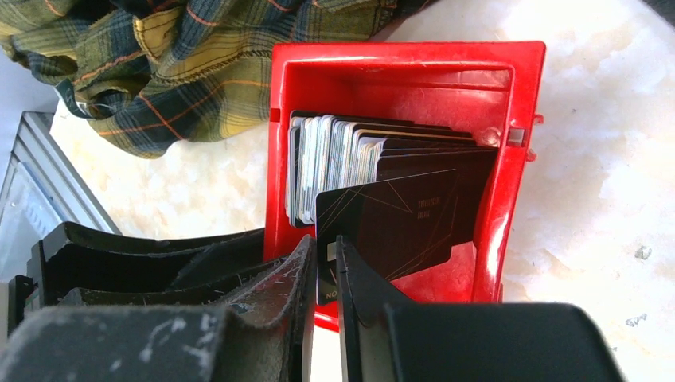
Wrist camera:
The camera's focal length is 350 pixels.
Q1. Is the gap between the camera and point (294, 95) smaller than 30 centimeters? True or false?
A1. True.

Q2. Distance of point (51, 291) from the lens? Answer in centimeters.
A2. Approximately 13.2 centimeters.

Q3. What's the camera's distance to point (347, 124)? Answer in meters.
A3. Approximately 0.164 meters.

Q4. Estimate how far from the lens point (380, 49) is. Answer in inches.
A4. Approximately 5.8 inches.

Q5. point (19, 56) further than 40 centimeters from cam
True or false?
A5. False.

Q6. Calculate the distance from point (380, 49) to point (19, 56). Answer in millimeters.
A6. Approximately 285 millimeters.

